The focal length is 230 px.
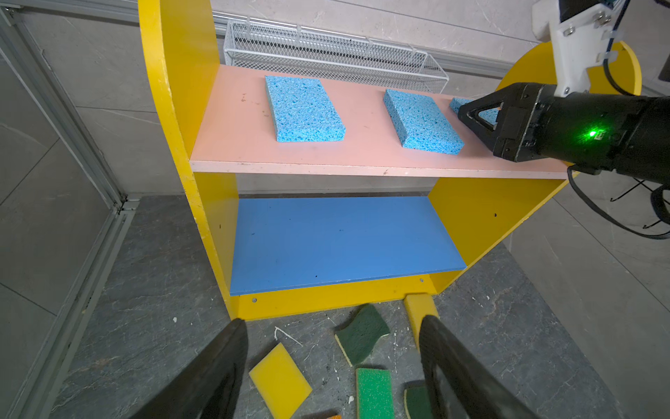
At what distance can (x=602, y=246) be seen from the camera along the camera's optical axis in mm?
601

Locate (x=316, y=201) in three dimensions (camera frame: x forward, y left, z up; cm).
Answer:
(56.1, 4.4, -0.6)

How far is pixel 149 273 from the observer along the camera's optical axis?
0.525 meters

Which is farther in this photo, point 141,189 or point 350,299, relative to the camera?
point 141,189

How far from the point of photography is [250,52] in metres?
0.378

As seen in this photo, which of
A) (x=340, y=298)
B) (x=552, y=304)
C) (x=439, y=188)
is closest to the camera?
(x=340, y=298)

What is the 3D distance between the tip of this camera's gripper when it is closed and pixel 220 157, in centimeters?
18.0

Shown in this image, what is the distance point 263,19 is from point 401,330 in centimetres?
68.7

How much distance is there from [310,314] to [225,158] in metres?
0.426

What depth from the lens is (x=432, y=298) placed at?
617 millimetres

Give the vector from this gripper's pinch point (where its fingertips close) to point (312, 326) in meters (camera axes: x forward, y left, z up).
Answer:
(0.423, 0.049, -0.213)

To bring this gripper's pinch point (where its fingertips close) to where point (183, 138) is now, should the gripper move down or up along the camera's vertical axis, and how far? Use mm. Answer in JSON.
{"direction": "up", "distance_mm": 96}

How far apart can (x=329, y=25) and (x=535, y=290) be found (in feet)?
2.852

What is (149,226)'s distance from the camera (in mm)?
599

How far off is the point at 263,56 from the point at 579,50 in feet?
1.298

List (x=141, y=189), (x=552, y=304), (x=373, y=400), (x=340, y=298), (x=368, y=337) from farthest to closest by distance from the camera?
(x=552, y=304), (x=141, y=189), (x=340, y=298), (x=368, y=337), (x=373, y=400)

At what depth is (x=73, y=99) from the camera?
489 millimetres

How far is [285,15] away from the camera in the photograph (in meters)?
0.460

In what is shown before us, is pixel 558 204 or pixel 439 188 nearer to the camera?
pixel 439 188

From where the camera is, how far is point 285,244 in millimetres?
472

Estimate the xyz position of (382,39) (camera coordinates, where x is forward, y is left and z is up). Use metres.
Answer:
(0.528, -0.108, 0.336)

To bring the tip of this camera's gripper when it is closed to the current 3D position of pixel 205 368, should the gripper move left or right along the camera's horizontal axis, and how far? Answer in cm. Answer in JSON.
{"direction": "left", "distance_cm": 3.6}

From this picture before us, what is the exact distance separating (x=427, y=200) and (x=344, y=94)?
0.407m

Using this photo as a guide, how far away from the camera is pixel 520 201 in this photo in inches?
16.07

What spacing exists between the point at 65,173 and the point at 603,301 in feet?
4.300

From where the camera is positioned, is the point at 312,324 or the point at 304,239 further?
the point at 312,324

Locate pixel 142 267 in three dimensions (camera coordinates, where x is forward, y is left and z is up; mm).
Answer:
(529, 436, -146)
